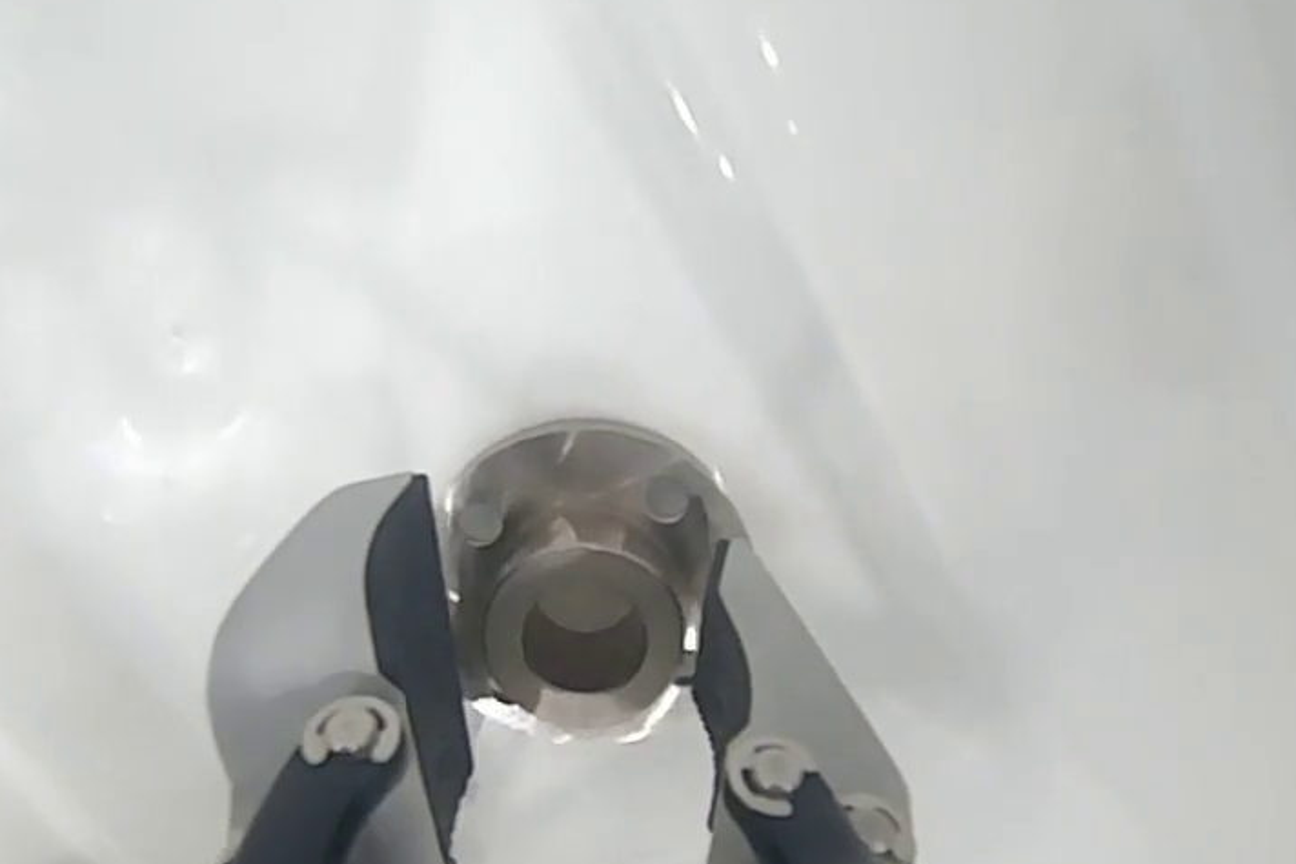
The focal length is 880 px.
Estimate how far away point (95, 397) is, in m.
0.148
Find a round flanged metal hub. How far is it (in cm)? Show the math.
Pixel: (581, 533)
Edge pixels: (520, 708), (626, 424)
Span in pixels = √((626 - 520)² + (708 - 424)²) = 303 px
True span ≈ 4.9 cm
Distance from the camera = focal length × true span / span in pixels = 880 × 4.9 / 303 = 14.2 cm
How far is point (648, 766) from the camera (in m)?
0.169
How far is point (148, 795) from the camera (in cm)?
17.3
